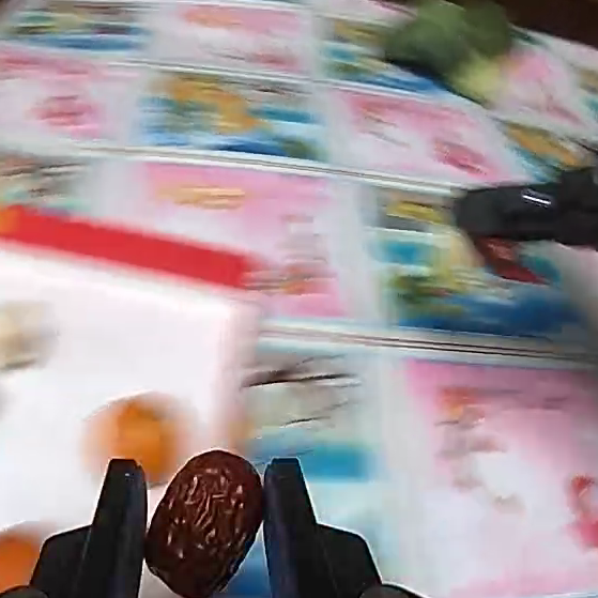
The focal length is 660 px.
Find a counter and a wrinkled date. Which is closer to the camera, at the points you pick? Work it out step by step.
Counter: at (533, 440), depth ~ 27.4 cm
Wrinkled date: at (207, 536), depth ~ 11.2 cm
Comparison: 11.2 < 27.4
Closer: wrinkled date
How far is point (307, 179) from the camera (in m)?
0.413
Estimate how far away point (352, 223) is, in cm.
38.3
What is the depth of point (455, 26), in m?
0.532
